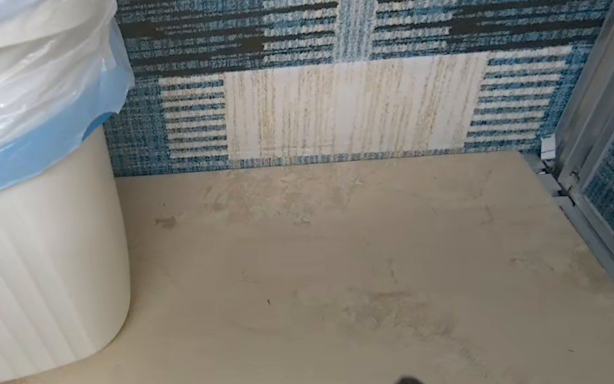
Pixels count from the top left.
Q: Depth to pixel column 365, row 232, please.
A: It's roughly 48.8 centimetres from the lens.
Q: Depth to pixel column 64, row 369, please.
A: It's roughly 36.1 centimetres from the lens.
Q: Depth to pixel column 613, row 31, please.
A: It's roughly 50.4 centimetres from the lens.
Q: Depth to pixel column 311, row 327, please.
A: It's roughly 41.7 centimetres from the lens.
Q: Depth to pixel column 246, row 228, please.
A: It's roughly 47.7 centimetres from the lens.
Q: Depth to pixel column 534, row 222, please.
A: It's roughly 51.2 centimetres from the lens.
